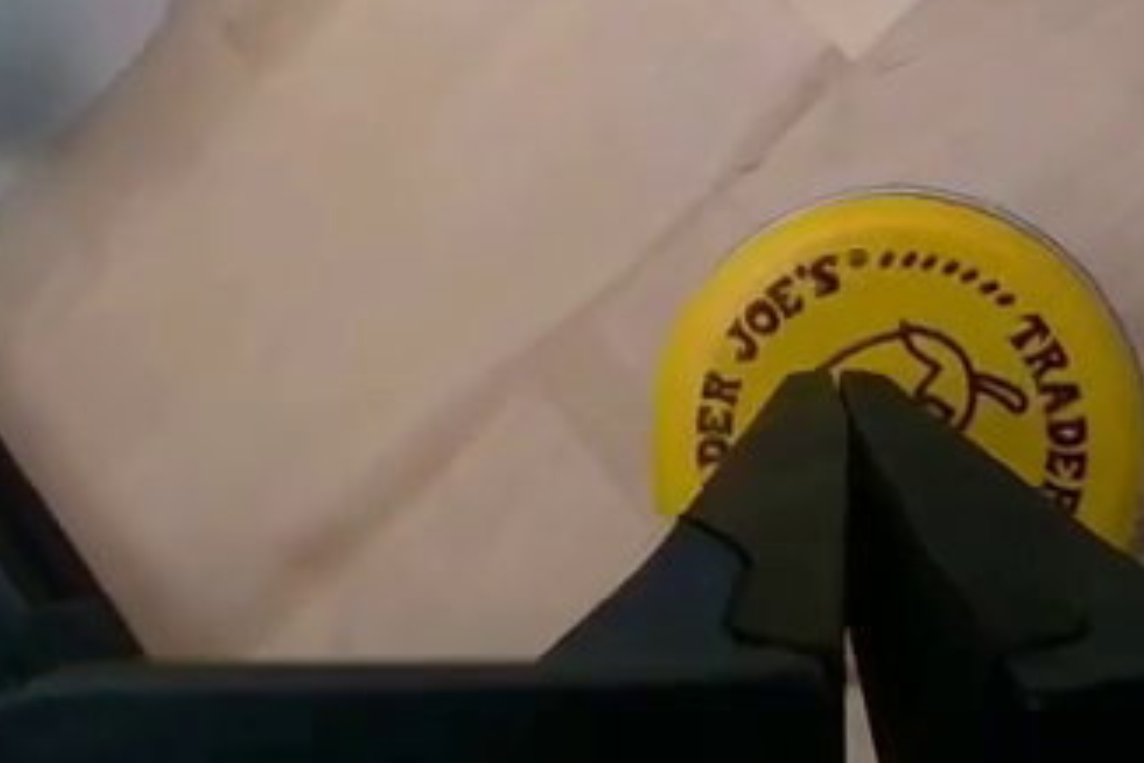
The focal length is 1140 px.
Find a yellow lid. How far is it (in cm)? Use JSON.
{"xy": [900, 288], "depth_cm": 10.8}
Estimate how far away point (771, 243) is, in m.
0.112
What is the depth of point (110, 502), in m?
0.268
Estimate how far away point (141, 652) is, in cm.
26.4
